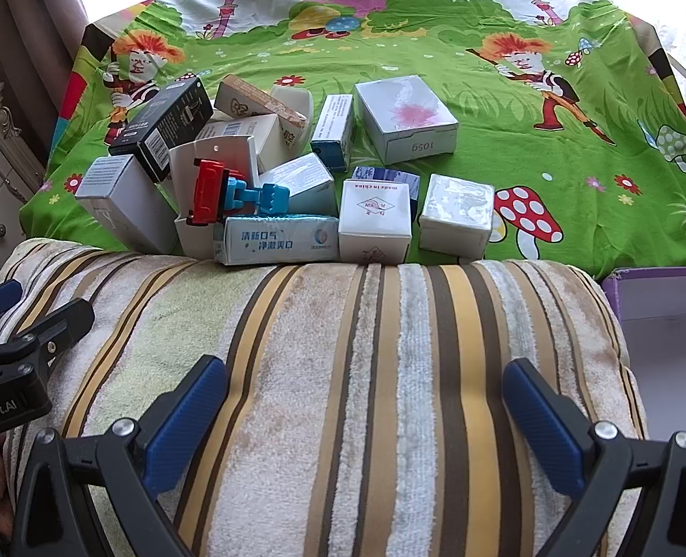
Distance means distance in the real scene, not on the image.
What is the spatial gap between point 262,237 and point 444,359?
112mm

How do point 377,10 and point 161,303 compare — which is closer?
point 161,303

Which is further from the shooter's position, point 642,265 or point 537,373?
point 642,265

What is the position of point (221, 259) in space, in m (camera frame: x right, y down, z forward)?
(-0.065, -0.009, 0.167)

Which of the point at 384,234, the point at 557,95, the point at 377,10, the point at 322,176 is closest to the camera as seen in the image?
the point at 384,234

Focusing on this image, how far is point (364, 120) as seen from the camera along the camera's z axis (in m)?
0.268

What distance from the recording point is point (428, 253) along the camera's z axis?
0.704 feet

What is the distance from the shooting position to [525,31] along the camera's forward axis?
1.191 ft

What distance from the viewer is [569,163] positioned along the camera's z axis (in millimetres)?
247

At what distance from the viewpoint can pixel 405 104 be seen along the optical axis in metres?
0.245

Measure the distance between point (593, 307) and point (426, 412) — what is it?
0.104 m

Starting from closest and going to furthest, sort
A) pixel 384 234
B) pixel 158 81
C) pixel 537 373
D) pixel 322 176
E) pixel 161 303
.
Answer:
1. pixel 537 373
2. pixel 161 303
3. pixel 384 234
4. pixel 322 176
5. pixel 158 81

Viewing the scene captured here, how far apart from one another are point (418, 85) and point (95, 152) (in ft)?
1.244

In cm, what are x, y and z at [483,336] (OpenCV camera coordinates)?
(5.2, 2.2, 11.4)

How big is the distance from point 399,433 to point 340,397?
22mm

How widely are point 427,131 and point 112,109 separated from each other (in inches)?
17.79

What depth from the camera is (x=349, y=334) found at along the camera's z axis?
0.117 m

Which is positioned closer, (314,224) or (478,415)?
(478,415)

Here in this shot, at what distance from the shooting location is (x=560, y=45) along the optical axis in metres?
0.332

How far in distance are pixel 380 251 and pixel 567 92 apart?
0.388m

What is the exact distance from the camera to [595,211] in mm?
216

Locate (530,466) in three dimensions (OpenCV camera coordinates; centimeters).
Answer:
(5.6, 5.9, 7.7)

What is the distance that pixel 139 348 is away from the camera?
0.119 metres
